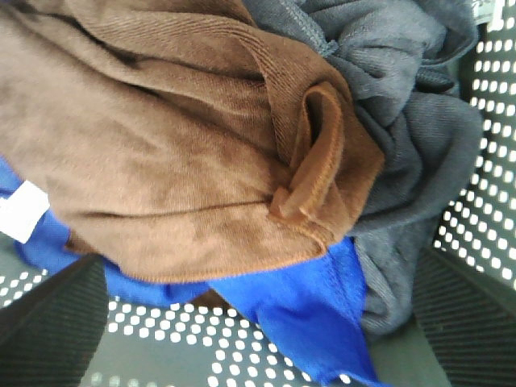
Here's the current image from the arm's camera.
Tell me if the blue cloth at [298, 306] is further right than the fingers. Yes
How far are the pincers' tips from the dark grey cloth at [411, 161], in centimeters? Looks like 12.9 cm.
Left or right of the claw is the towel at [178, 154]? Left, as far as I can tell.
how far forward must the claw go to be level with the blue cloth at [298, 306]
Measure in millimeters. I'd say 99 mm.
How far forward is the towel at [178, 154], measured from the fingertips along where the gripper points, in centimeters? Around 10.7 cm forward.
